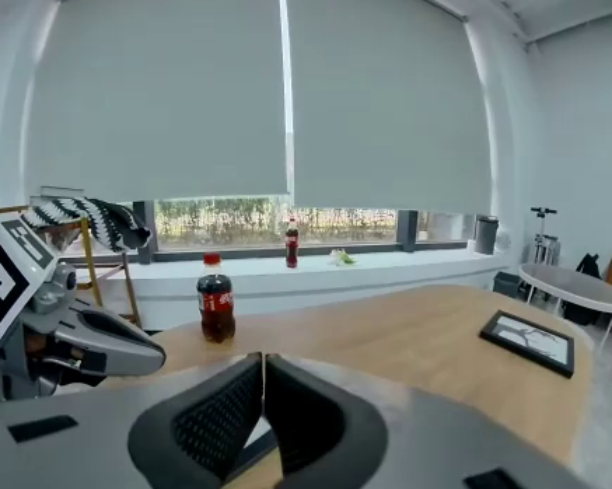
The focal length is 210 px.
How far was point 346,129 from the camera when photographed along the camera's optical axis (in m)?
1.147

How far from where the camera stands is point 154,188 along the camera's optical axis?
92.2 cm

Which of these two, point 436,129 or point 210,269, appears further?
point 436,129

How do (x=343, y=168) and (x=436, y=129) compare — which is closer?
(x=343, y=168)

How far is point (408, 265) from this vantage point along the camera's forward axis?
117.0 centimetres

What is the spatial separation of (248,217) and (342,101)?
2.904 feet

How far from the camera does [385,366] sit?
30.6 cm

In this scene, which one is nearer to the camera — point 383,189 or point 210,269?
point 210,269

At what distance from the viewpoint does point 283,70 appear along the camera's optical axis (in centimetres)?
99.4

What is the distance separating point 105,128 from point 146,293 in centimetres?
97.6

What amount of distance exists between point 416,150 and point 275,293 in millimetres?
1257

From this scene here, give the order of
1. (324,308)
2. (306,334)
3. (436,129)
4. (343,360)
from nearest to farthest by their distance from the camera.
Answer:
(343,360)
(306,334)
(324,308)
(436,129)

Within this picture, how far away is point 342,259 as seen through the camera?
116.2cm

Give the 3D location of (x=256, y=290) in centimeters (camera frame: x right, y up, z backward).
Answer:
(-22.5, -21.8, -95.6)

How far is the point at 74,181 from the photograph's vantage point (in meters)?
0.762

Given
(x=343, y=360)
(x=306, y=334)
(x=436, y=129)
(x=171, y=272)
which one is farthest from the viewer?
(x=436, y=129)

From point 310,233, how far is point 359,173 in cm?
47.0

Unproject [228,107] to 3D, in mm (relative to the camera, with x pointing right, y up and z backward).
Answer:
(-381, 735, -956)

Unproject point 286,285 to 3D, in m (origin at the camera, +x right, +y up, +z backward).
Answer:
(-0.090, -0.192, -0.988)

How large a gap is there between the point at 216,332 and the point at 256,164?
93.3 cm

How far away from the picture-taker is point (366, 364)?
0.308 m

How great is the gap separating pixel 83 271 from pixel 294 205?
1.249 m

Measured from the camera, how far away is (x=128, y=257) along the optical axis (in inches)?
38.18
